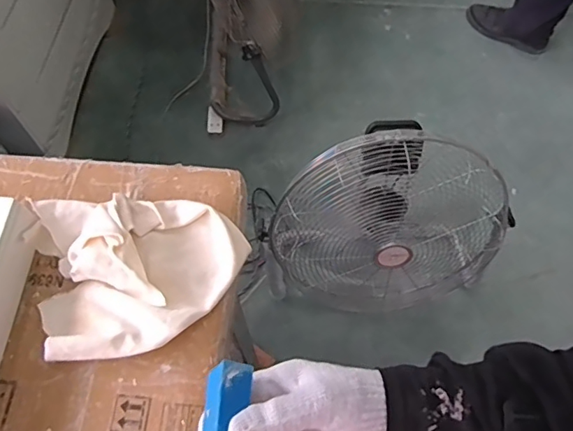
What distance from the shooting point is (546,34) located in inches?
63.21

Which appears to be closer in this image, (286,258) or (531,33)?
(286,258)

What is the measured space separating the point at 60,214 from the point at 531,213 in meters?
1.201

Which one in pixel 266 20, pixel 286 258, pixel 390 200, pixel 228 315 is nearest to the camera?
pixel 228 315

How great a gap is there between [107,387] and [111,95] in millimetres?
1323

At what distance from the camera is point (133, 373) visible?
0.473 metres

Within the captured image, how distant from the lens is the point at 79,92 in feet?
4.858

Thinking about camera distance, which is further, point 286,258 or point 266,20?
point 266,20

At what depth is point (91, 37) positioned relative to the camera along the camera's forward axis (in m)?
1.530

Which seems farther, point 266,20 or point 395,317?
point 266,20

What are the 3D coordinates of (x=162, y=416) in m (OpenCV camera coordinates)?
(-0.112, 0.182, 0.458)

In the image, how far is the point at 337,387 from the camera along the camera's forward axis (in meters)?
0.331

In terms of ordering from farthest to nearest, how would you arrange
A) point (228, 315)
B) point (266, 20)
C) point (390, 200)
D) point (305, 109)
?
point (305, 109) → point (266, 20) → point (390, 200) → point (228, 315)

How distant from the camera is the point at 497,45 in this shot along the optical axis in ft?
5.320

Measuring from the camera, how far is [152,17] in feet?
5.201

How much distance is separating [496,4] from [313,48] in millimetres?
649

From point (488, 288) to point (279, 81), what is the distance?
881 millimetres

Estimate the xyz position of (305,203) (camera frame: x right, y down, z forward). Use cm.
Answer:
(4.2, -2.5, 110.0)

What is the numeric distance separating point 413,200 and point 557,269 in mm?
483

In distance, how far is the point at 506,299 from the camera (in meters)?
1.262

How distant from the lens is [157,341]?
468 millimetres

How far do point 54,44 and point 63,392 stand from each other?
3.765 feet

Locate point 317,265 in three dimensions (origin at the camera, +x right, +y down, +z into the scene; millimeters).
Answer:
(75, 120, 1211)
